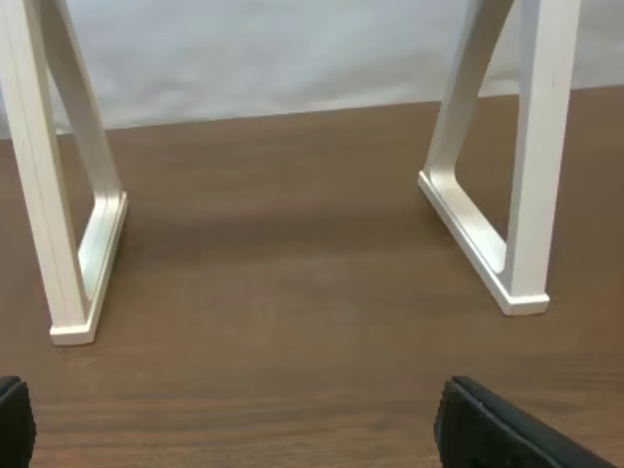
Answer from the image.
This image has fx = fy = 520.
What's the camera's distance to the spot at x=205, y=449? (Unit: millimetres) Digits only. 259
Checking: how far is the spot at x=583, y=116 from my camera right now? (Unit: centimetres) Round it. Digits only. 60
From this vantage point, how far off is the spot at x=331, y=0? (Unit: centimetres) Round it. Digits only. 56
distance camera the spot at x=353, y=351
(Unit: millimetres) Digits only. 317
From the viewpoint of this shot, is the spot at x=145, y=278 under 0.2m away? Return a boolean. false
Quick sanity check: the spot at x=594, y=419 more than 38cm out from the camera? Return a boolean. false
